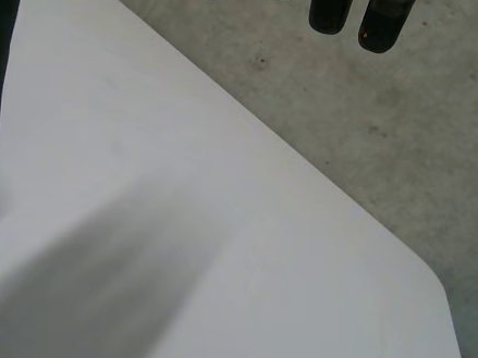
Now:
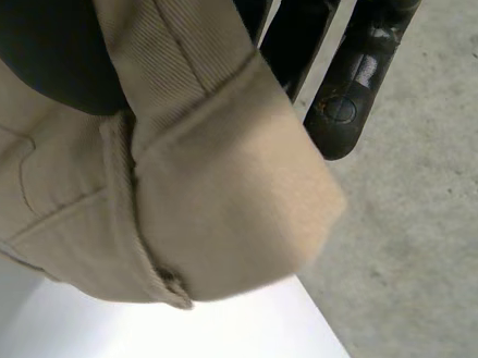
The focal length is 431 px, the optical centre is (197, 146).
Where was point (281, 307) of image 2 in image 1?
[289, 181]
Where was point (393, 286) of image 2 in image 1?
[393, 135]
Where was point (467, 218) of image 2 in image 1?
[448, 44]
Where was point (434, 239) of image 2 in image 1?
[421, 76]
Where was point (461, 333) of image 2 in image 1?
[467, 158]
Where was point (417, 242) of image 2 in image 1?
[405, 84]
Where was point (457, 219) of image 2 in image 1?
[438, 49]
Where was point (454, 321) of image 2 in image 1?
[458, 149]
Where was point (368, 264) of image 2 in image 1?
[364, 121]
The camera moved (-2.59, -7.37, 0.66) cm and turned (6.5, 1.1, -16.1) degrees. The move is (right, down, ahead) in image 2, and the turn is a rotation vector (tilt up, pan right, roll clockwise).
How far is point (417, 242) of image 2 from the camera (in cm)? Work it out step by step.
Same point in image 1: (405, 84)
Lens distortion: small
Corrected for the turn = (405, 84) rotated by (-6.5, -1.1, 16.1) degrees = (397, 191)
Shift in y = 191 - 242 = -51 px
Pixels from centre = 191 - 146 = 45 px
Depth = (focal length * move down - pixels from centre * move ahead) / shift = (431 * (-7.37) - 45 * 0.66) / (-51) = (-3176.47 - 29.7) / (-51) = -3206.17 / (-51) = 62.9 cm
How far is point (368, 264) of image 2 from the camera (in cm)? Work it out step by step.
Same point in image 1: (364, 121)
Lens distortion: small
Corrected for the turn = (364, 121) rotated by (-6.5, -1.1, 16.1) degrees = (349, 215)
Shift in y = 215 - 264 = -49 px
Pixels from centre = 215 - 146 = 69 px
Depth = (focal length * move down - pixels from centre * move ahead) / shift = (431 * (-7.37) - 69 * 0.66) / (-49) = (-3176.47 - 45.54) / (-49) = -3222.01 / (-49) = 65.8 cm
